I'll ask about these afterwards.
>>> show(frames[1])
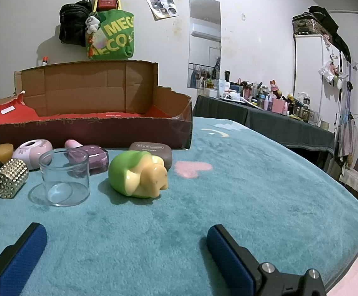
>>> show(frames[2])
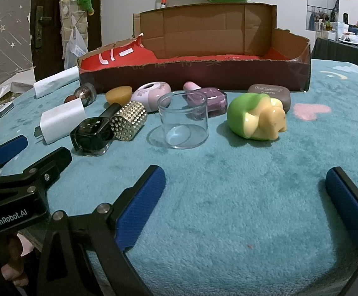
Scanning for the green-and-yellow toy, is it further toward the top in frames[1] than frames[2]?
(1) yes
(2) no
(2) no
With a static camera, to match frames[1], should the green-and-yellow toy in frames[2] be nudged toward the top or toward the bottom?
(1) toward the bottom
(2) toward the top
(1) toward the bottom
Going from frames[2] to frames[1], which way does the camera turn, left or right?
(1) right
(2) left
(1) right
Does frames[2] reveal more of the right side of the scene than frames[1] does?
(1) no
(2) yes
(1) no
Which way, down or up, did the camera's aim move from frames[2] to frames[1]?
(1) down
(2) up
(2) up
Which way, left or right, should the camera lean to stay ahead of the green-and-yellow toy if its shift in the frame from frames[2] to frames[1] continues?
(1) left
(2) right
(1) left
